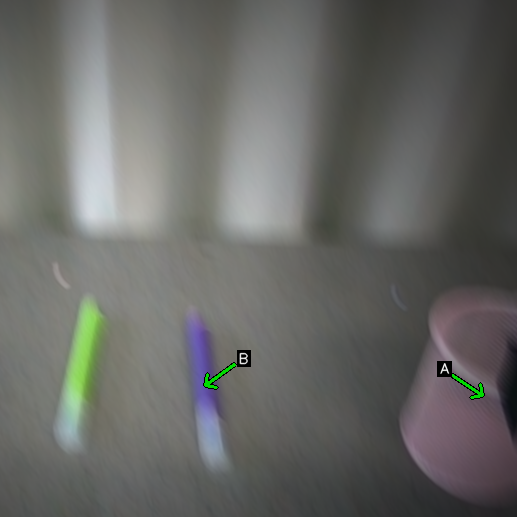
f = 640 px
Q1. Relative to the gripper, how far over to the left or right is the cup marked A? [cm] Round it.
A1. 16 cm right

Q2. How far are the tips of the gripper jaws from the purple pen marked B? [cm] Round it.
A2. Approximately 37 cm

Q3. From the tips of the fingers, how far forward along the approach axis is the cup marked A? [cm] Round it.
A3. Approximately 18 cm

